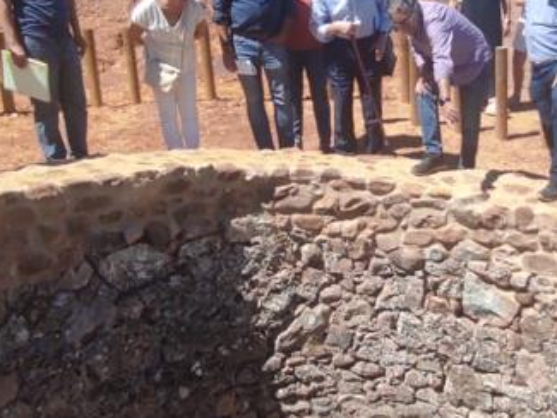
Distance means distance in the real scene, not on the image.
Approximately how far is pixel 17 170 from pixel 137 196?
2.30ft

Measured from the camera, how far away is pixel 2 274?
433 cm

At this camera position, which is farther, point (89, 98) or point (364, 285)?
point (89, 98)

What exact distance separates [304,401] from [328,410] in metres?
0.15

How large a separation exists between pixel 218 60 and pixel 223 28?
18.8 feet

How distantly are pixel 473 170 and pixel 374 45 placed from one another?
3.45 feet

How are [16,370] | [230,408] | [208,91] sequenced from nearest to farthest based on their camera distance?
[16,370] → [230,408] → [208,91]

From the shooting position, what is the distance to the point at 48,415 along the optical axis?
4585mm

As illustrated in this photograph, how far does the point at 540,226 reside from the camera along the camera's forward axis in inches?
159

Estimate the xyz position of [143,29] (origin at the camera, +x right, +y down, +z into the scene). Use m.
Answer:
(-0.83, -1.10, 5.24)

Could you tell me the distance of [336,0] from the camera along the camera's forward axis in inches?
196

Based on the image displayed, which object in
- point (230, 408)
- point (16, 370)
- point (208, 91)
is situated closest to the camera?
point (16, 370)

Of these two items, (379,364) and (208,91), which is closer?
(379,364)

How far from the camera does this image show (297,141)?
5577 mm

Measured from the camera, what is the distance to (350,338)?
195 inches

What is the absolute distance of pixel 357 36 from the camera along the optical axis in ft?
16.6

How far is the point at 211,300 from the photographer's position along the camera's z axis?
500cm

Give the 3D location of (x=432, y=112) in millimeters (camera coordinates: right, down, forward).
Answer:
(887, -557, 4891)

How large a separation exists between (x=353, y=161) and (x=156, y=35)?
57.7 inches

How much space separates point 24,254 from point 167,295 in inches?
33.8

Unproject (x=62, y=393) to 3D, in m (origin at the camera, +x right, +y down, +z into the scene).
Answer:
(-1.16, 0.99, 4.64)

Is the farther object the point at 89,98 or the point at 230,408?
the point at 89,98

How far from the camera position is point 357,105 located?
8364mm
